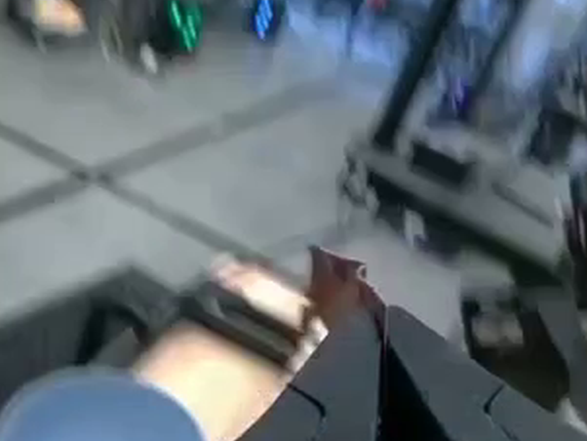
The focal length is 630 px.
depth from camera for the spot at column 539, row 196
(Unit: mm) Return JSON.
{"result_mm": 1208}
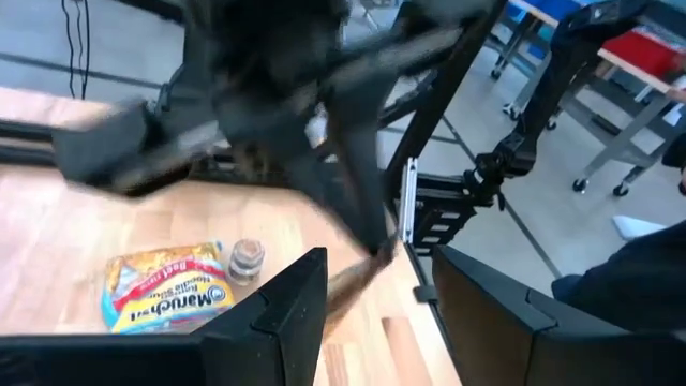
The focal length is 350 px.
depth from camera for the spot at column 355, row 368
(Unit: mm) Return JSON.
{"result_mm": 425}
